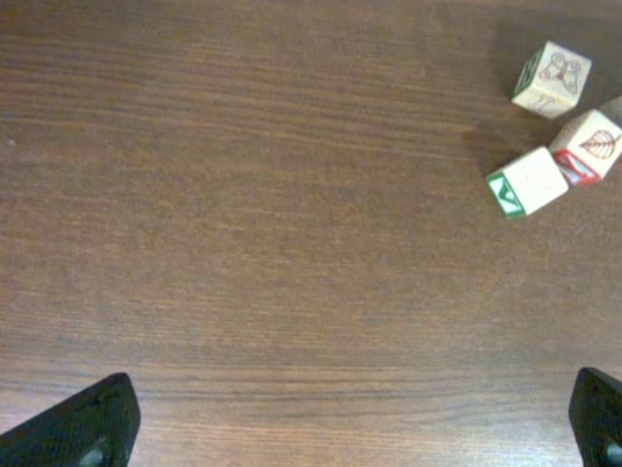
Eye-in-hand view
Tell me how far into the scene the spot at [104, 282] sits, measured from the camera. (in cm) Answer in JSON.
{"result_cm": 28.0}
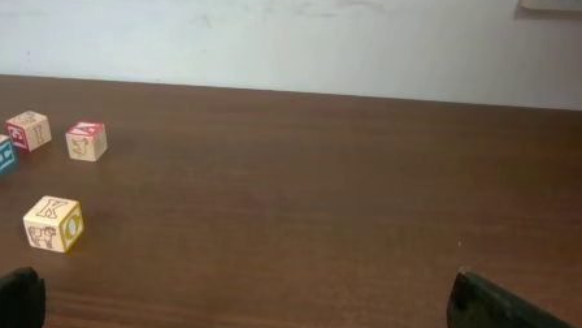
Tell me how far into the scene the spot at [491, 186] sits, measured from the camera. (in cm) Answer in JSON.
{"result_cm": 46.9}
